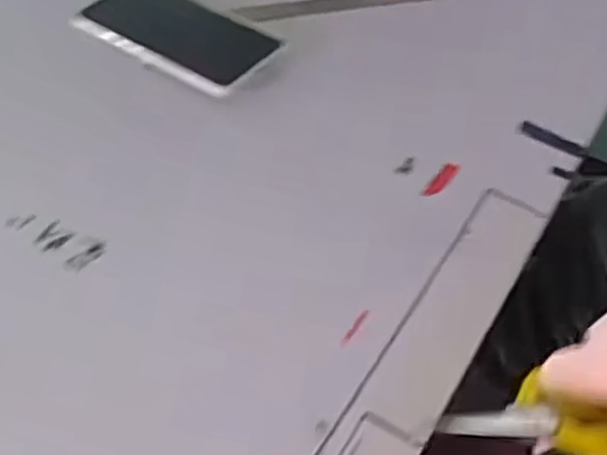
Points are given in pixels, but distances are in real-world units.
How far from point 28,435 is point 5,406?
0.083ft

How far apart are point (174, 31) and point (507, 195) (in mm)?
270

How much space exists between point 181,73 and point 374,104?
0.229 m

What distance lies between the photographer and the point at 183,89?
1.812ft

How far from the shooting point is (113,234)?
57.6cm

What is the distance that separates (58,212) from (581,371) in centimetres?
39.7

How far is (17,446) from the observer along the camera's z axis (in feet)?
1.780

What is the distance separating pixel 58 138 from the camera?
0.608 m

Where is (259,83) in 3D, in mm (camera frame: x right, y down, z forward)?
(-32, -105, 552)

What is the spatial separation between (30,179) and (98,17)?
13.5 cm

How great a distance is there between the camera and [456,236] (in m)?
0.505

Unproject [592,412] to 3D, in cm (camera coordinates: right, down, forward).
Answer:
(13.1, 8.3, 35.1)

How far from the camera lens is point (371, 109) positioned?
725 millimetres

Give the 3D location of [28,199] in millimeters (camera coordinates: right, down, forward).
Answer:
(-207, -22, 589)

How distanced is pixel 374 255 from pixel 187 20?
22.8 centimetres

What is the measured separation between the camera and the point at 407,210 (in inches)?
20.22

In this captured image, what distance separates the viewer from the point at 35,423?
1.794 feet

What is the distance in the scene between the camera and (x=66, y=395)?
0.555 metres
